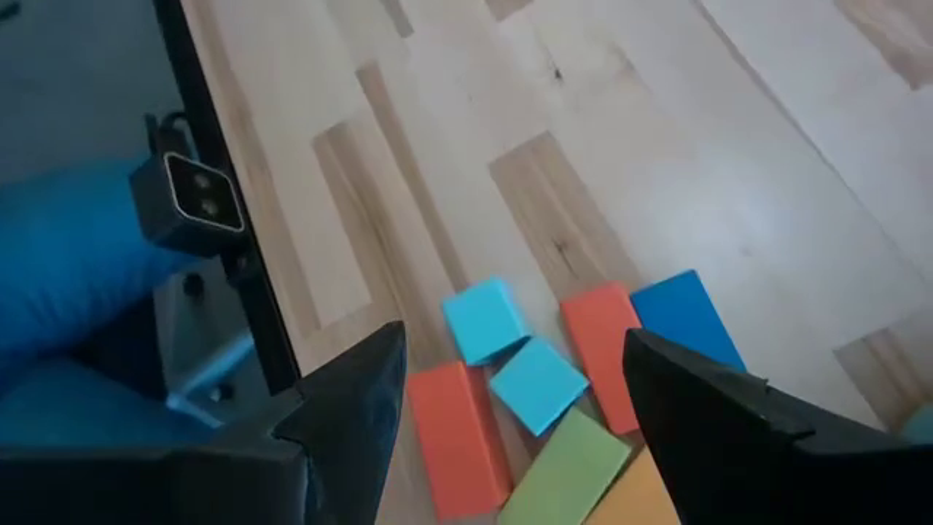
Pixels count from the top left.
How far are the gripper fingertips from the blue block at column 685, row 315? (in centimeters) A rough figure will do. Leave out the unit.
Answer: 12
